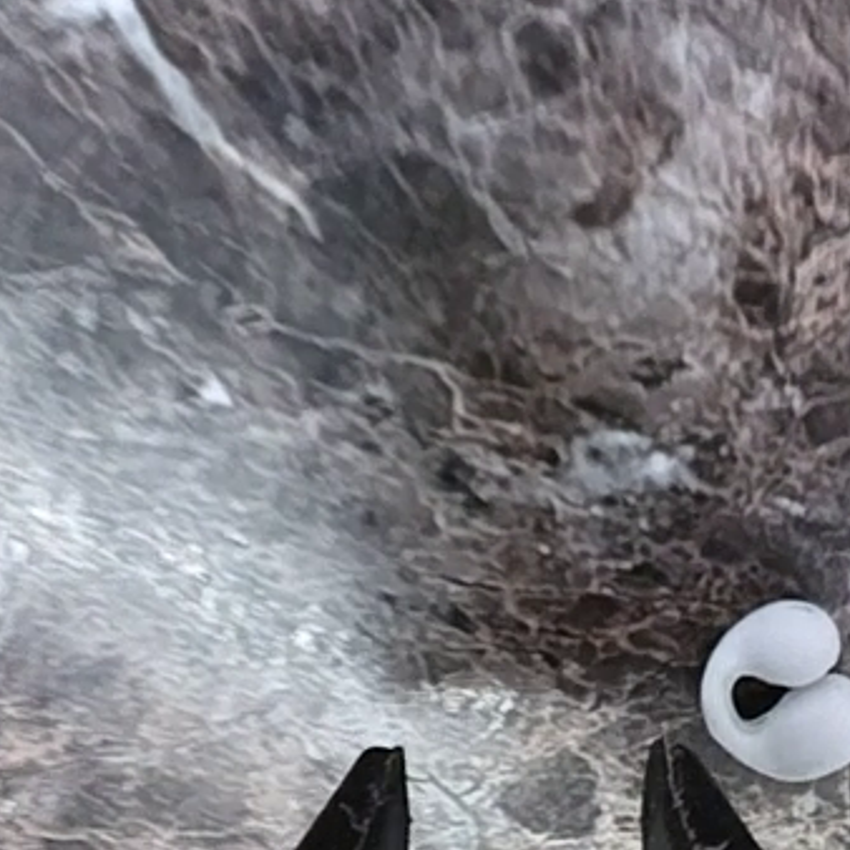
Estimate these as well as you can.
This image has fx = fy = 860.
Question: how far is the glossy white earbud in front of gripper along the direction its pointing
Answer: Roughly 0.5in

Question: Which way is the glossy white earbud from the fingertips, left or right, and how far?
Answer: Right by 1.6in

